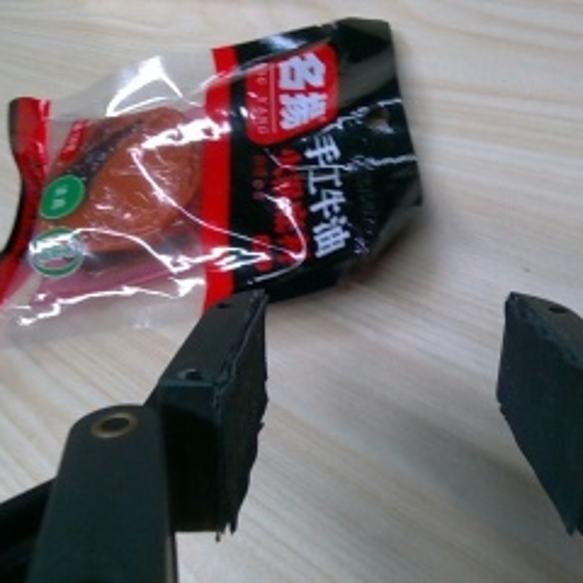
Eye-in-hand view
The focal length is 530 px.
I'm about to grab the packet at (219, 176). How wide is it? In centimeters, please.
13.3 centimeters.

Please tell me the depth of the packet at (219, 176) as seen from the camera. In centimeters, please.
17.0 centimeters.

